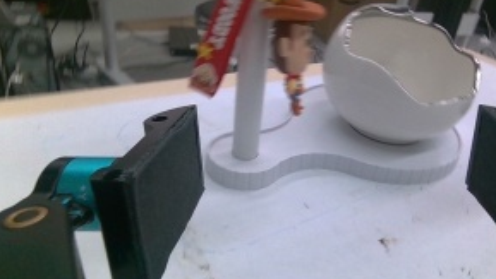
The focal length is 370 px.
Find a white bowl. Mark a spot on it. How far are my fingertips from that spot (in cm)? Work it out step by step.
Where the fingertips would meet: at (334, 149), depth ~ 11.4 cm
White bowl: at (419, 74), depth ~ 37.6 cm
Ahead = object depth - fingertip depth = 37.6 - 11.4 = 26.2 cm
Right of the fingertips ~ 10.9 cm
Down from the fingertips ~ -5.9 cm
Total distance = sqrt(ahead**2 + right**2 + down**2) = sqrt(26.2**2 + 10.9**2 + (-5.9)**2) = 29.0 cm
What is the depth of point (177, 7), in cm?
195.8
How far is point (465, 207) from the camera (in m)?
0.29
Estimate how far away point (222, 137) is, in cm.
30.6
